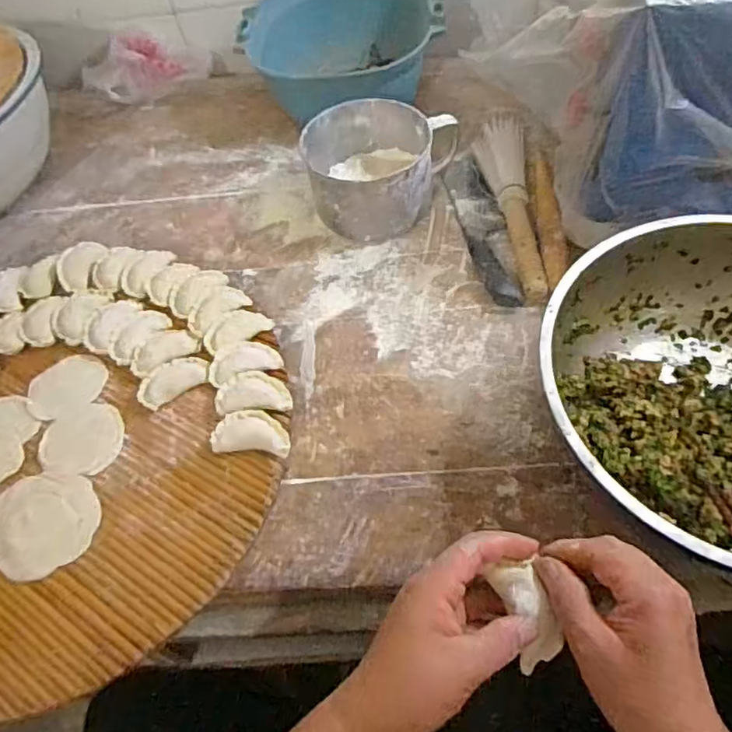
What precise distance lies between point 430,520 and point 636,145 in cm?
37.7

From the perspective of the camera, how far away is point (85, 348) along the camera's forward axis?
0.622m

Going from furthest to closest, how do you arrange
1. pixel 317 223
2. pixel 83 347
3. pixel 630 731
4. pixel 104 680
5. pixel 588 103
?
pixel 317 223, pixel 83 347, pixel 588 103, pixel 104 680, pixel 630 731

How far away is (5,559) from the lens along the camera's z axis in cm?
51.0

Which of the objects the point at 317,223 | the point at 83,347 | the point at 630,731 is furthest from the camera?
the point at 317,223

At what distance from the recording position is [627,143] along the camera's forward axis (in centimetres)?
52.4

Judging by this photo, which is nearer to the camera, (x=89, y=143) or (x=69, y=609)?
(x=69, y=609)

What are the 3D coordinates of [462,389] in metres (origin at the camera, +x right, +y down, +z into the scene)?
(0.093, 0.021, 0.568)

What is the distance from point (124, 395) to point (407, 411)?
0.888 feet

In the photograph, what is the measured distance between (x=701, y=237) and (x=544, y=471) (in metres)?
0.254

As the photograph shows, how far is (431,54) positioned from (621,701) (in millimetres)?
813

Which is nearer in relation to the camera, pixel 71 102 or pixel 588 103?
pixel 588 103

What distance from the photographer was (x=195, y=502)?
0.526 m

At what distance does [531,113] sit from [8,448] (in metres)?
0.703

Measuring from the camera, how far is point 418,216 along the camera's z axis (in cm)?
69.2

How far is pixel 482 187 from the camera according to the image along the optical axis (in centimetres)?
70.3

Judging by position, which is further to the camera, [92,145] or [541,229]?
[92,145]

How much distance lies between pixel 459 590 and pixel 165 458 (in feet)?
1.005

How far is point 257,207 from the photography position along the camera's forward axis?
734mm

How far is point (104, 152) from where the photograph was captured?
0.833 m

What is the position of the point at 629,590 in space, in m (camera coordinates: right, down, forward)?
(0.143, 0.120, 0.324)

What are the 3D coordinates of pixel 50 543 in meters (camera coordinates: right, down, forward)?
(-0.256, 0.143, 0.512)

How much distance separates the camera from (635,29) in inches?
17.90
